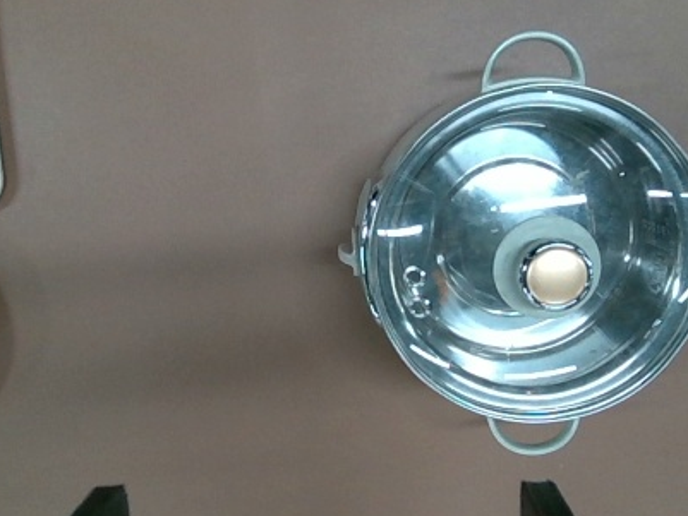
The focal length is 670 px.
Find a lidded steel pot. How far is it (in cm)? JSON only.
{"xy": [537, 270], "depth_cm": 41.5}
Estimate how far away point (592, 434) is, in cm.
62.3
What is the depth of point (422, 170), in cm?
49.6
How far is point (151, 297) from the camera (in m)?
0.617
